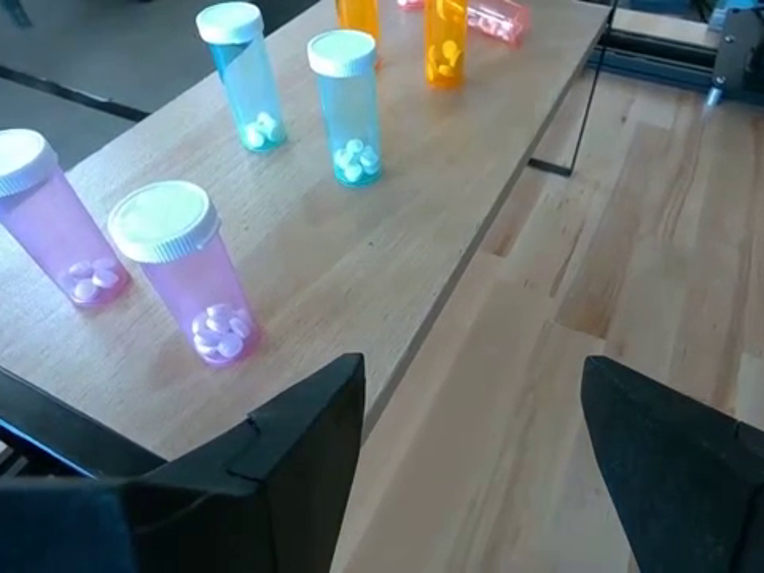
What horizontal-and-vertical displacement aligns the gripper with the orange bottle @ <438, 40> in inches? 0.4in to the left, 3.5in up
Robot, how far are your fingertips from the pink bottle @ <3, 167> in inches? 6.1in
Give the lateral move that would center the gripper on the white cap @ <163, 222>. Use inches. 3.2in to the left
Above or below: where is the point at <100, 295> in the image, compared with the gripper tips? above
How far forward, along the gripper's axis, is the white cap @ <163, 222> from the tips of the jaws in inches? 1.5in
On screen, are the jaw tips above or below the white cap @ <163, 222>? below
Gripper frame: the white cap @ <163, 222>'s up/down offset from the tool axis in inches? 1.0in up
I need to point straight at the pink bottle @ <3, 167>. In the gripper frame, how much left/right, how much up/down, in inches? 5.4in to the left, 1.5in up
